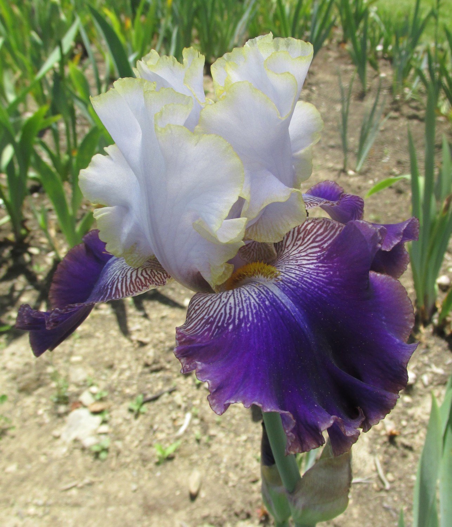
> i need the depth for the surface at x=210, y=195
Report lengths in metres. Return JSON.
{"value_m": 0.243}
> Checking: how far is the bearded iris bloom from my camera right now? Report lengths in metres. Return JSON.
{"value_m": 0.250}
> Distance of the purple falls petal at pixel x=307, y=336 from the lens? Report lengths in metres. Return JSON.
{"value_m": 0.241}
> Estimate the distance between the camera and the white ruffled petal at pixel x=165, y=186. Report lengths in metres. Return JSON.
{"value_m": 0.244}
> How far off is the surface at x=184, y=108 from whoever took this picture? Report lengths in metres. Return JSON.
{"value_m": 0.237}
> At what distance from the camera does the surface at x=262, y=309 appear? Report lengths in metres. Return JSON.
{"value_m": 0.246}
